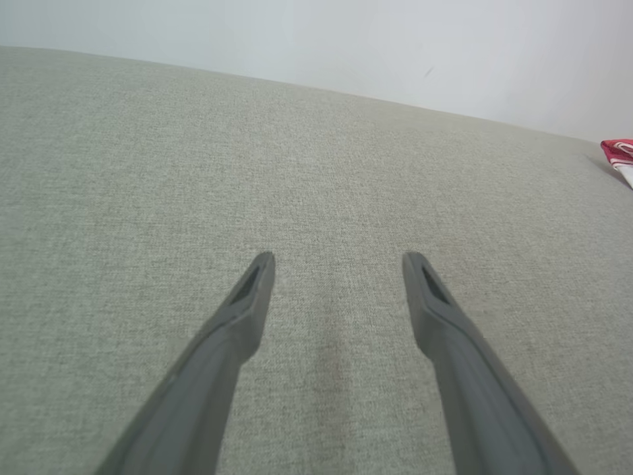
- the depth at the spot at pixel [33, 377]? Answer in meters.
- approx. 0.116 m
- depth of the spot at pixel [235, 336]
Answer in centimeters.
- approx. 7.8 cm
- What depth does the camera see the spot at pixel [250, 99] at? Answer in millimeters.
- approx. 285 mm
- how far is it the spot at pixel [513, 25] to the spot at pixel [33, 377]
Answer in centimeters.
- approx. 68.9 cm
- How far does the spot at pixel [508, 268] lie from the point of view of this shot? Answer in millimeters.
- approx. 195 mm
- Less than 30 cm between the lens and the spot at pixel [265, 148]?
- yes
